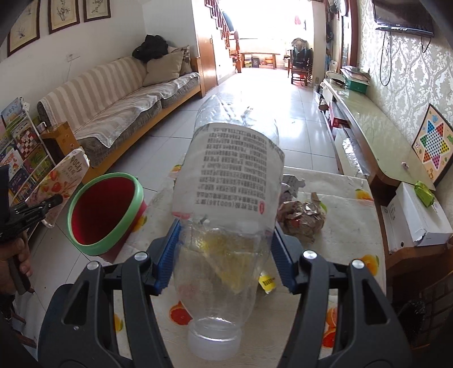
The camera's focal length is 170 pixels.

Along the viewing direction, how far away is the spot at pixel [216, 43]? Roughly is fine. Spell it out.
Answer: two hundred twenty-seven centimetres
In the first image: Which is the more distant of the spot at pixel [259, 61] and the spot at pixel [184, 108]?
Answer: the spot at pixel [259, 61]
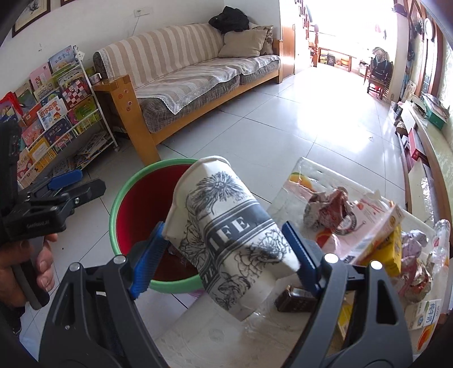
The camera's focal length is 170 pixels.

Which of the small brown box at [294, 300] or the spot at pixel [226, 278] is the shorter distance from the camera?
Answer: the spot at pixel [226, 278]
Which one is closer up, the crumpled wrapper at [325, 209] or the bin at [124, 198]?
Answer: the crumpled wrapper
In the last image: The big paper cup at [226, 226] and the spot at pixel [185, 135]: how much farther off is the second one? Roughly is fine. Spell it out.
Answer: one hundred seventeen centimetres
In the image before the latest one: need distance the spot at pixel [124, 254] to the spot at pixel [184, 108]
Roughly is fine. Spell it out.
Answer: one hundred ninety-seven centimetres
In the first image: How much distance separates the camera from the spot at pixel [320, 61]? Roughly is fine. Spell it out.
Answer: two hundred twelve centimetres
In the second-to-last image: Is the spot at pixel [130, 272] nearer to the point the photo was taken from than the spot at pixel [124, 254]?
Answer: yes
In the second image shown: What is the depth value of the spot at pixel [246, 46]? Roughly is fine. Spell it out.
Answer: one hundred forty-five centimetres
